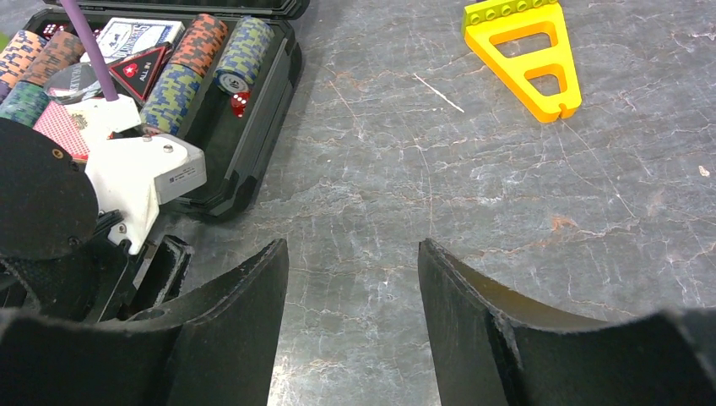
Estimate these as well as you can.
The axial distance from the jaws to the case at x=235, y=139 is 15.8 centimetres.
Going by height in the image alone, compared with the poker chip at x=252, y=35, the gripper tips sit lower.
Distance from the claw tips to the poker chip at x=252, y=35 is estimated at 27.7 centimetres.
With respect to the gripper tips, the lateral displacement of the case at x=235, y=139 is 10.2 centimetres to the left.
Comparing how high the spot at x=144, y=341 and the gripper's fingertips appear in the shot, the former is lower.
